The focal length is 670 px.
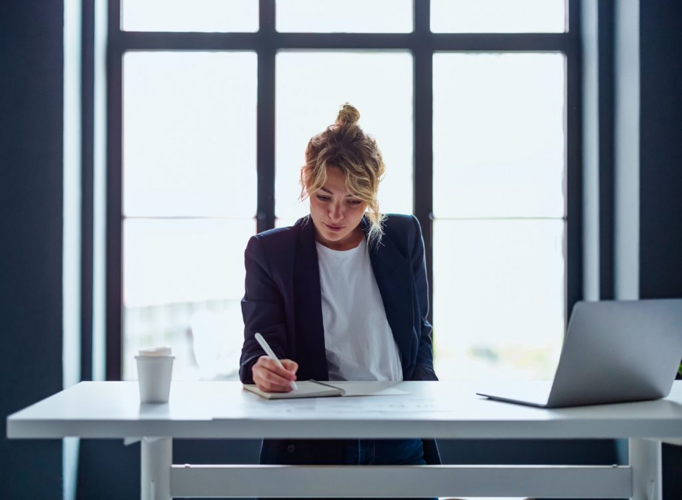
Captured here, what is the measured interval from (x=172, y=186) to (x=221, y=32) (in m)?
0.67

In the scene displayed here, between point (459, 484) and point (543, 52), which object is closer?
point (459, 484)

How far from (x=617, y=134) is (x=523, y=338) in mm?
898

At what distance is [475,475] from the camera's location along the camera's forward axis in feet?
4.40

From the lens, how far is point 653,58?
2.45 m

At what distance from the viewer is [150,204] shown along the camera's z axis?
2.80m

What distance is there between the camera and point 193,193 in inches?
110

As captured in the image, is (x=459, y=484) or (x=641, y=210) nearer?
(x=459, y=484)

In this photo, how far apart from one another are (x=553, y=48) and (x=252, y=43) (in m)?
1.25

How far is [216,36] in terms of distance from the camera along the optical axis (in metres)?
2.80

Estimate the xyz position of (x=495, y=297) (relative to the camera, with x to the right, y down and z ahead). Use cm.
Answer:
(65, 20, 281)

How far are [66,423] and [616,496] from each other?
1101 millimetres

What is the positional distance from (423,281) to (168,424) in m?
0.93

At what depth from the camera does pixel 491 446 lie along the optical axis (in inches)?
103

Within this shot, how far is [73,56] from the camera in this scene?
8.50 feet

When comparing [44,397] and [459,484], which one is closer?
[459,484]

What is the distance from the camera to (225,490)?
1.38 metres

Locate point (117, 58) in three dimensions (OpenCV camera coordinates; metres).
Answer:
(-0.93, -0.80, 2.79)

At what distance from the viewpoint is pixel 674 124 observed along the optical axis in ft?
8.01

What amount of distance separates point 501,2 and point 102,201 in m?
1.86

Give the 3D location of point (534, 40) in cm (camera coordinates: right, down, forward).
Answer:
(81, -88, 280)
